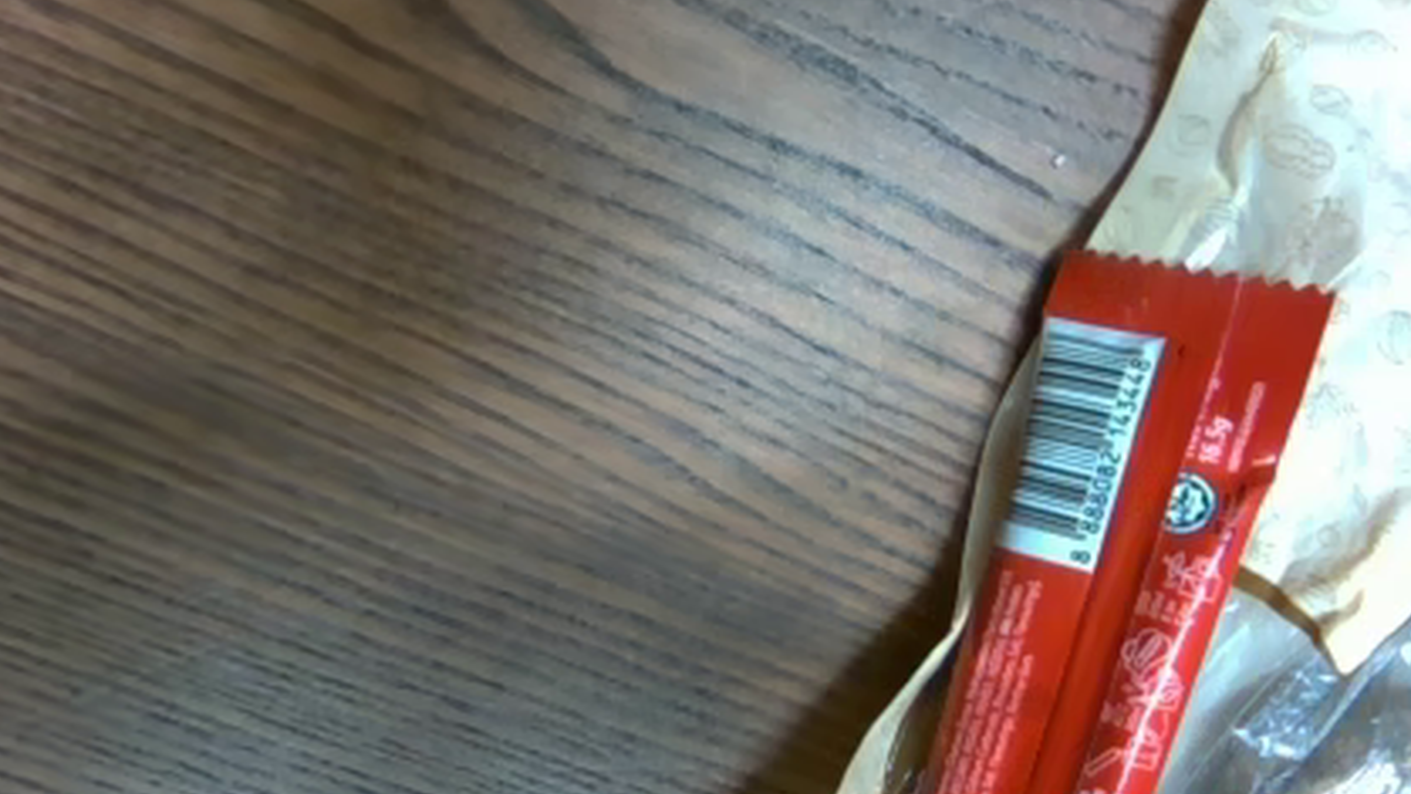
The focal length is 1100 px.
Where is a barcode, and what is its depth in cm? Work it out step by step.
Pixel: (1095, 363)
Edges: (1053, 559), (1106, 329)
Span in the image = sqrt((1106 - 1053)**2 + (559 - 329)**2) = 236 px
Real span ~ 3.2 cm
Depth = focal length * real span / span in the image = 1100 * 3.2 / 236 = 14.9 cm
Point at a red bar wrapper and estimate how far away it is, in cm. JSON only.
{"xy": [1176, 353], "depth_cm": 14.4}
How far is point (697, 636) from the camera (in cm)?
16.9
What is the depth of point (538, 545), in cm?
16.4
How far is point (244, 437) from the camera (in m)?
0.16
